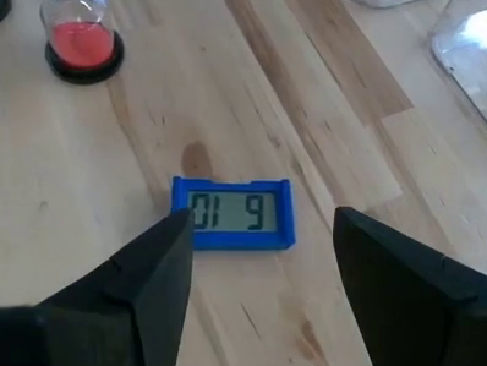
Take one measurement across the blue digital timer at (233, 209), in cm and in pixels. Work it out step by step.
True size ~ 3.4 cm
Edge pixels: (233, 184), (233, 250)
Size in the image = 250 - 184 = 66 px
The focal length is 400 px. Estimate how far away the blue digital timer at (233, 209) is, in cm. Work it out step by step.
Distance = focal length * true size / size in the image = 400 * 3.4 / 66 = 20.6 cm
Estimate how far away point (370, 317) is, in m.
0.085
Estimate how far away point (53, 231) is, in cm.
19.7
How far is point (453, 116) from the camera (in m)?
0.267
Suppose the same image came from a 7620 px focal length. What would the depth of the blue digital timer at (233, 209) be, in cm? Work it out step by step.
Distance = focal length * true size / size in the image = 7620 * 3.4 / 66 = 392.5 cm
